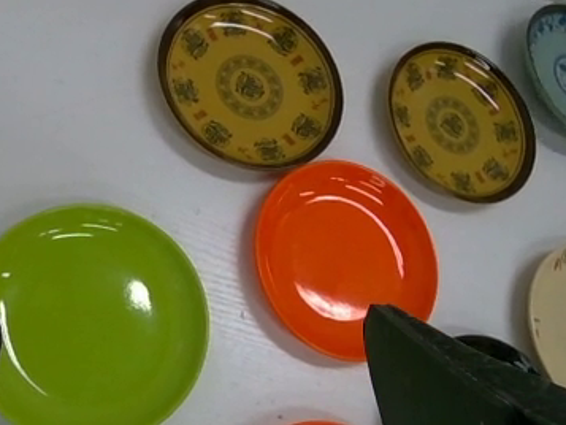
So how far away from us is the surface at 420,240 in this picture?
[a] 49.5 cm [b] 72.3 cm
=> a
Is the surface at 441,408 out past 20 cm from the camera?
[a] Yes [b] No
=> b
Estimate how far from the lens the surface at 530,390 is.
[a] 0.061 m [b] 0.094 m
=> b
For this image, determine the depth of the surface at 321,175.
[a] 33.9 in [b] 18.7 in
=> b
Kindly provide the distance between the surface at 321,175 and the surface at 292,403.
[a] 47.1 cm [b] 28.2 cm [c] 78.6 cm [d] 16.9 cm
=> d
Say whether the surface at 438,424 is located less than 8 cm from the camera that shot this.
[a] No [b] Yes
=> a
